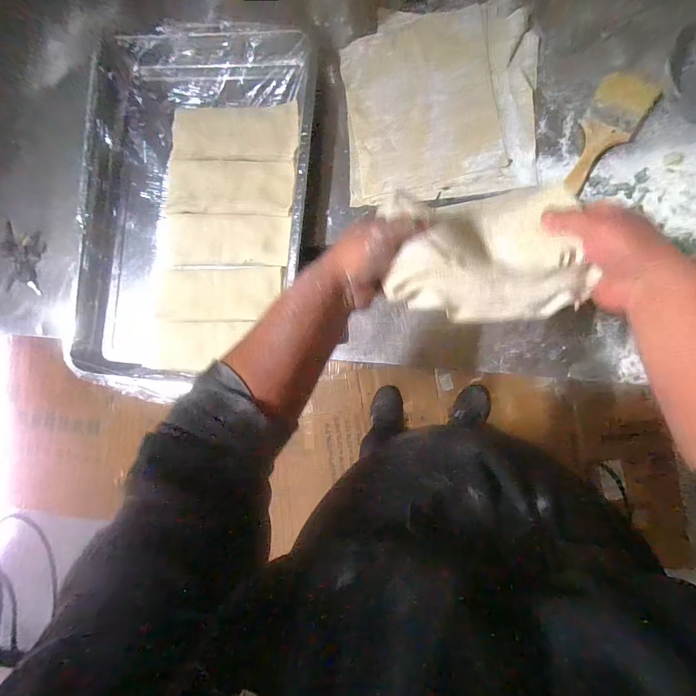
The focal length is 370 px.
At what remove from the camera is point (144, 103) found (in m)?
0.649

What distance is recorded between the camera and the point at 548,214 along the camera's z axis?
0.362m

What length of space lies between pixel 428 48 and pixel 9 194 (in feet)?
2.759

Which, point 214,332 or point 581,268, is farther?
point 214,332

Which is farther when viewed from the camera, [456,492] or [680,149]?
[680,149]

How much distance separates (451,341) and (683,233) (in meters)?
0.353

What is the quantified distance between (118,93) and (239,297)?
0.417 metres

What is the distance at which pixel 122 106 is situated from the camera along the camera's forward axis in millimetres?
645

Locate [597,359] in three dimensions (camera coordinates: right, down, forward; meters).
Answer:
(0.365, 0.017, 0.535)

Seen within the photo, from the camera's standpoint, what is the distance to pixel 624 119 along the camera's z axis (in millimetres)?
530

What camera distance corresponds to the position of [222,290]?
62.7 cm

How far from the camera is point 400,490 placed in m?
0.391

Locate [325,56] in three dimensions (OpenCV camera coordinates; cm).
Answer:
(-3.6, -47.1, 59.0)

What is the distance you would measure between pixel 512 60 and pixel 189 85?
539 millimetres

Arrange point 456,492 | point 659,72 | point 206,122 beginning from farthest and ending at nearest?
1. point 206,122
2. point 659,72
3. point 456,492

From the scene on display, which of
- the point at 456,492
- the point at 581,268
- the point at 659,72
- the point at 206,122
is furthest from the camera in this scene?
the point at 206,122

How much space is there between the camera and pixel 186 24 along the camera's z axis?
1.967ft

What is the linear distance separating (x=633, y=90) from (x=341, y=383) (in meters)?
1.110

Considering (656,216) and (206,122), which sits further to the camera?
(206,122)

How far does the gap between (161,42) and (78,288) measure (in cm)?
43.9

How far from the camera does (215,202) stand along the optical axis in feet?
2.112

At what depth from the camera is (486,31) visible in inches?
22.93

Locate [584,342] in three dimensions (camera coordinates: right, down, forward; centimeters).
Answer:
(35.0, -0.9, 54.0)
